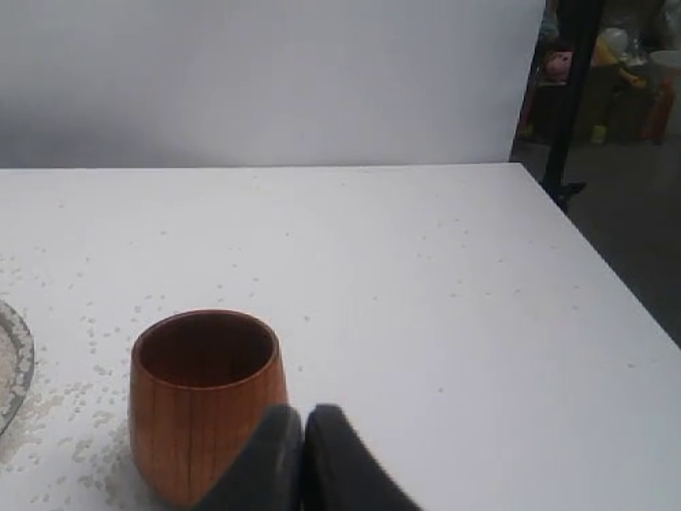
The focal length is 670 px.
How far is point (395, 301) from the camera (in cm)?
48.6
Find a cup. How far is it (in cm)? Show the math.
Position in the image: (204, 402)
Edges: (134, 458), (257, 319)
Apparent size = √((257 − 134)² + (458 − 319)²) = 186 px
Actual size ≈ 8.7 cm
Depth = focal length × actual size / apparent size = 670 × 8.7 / 186 = 31.3 cm
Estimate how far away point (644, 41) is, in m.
3.408
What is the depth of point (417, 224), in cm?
58.9
